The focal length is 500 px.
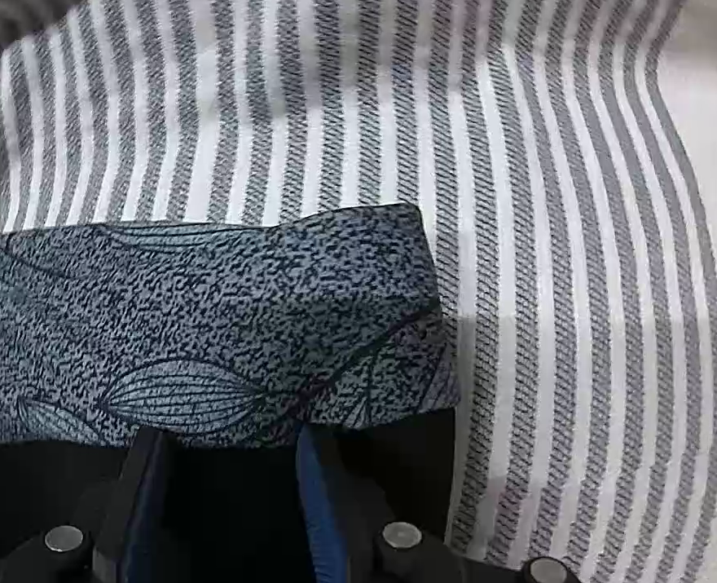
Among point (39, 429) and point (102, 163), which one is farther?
point (102, 163)

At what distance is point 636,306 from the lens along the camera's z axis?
0.151 metres

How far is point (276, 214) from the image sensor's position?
166 millimetres

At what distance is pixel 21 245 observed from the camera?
13.6 cm

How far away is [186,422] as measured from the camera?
10.9cm

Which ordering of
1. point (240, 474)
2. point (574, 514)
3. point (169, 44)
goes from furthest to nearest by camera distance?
point (169, 44), point (574, 514), point (240, 474)

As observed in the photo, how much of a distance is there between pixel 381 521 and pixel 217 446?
47mm

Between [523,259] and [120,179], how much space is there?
5.82 inches

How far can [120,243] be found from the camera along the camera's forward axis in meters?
0.132

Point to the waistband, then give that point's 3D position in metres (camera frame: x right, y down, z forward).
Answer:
(160, 333), at (-0.047, 0.010, 0.114)

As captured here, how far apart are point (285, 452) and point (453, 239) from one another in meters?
0.087

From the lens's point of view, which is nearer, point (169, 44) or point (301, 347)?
point (301, 347)

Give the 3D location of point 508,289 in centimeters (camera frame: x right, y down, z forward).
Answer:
(4.8, -0.1, 15.5)

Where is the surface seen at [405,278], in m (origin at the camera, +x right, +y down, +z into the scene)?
(0.011, -0.003, 0.122)

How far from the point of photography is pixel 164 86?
168mm

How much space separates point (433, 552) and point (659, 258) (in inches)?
5.33

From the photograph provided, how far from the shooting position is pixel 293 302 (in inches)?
4.49

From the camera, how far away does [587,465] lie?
13.7cm
